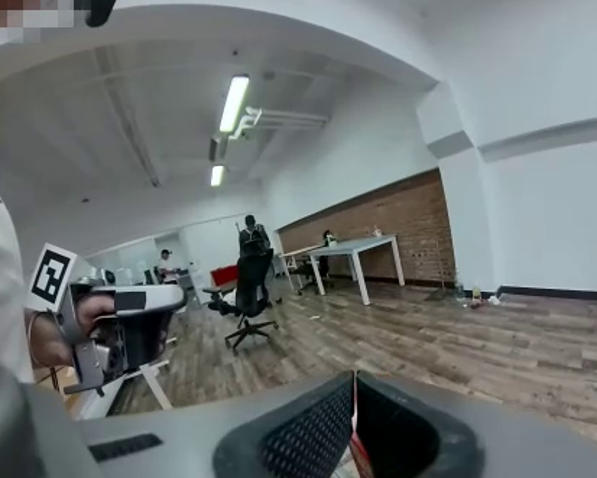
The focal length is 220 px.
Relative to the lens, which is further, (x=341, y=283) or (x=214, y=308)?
(x=341, y=283)

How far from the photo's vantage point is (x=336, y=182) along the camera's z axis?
358.3cm

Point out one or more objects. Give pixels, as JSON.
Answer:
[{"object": "box", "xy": [363, 462]}]

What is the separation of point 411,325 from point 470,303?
2.219 ft

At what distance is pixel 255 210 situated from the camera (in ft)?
21.361

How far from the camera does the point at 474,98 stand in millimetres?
1393

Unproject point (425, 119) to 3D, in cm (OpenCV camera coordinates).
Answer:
(113.1, -118.9, 172.5)

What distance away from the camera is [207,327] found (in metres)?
3.433

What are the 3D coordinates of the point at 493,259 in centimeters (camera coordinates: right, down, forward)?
(175.9, 14.4, 147.2)

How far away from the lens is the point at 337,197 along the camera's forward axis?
11.904 feet

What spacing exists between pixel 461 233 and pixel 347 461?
6.811 ft

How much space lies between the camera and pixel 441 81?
149.2cm

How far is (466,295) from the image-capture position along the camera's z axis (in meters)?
1.760

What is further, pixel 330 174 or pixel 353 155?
pixel 330 174

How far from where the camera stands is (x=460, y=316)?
4.835ft

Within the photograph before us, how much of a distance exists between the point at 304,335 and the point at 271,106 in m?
3.455

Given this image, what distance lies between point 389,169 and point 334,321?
198.8 cm
